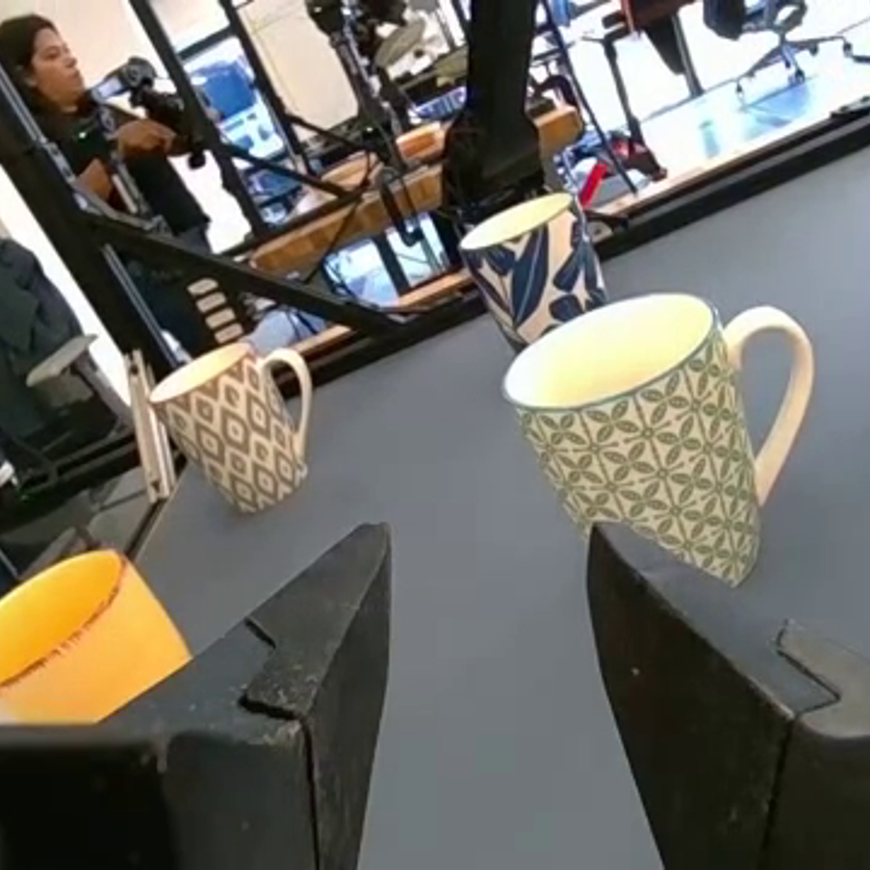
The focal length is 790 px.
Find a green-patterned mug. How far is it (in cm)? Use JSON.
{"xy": [656, 436], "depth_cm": 27.1}
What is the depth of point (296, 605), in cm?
7.8
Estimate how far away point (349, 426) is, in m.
0.624
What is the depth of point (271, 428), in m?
0.556
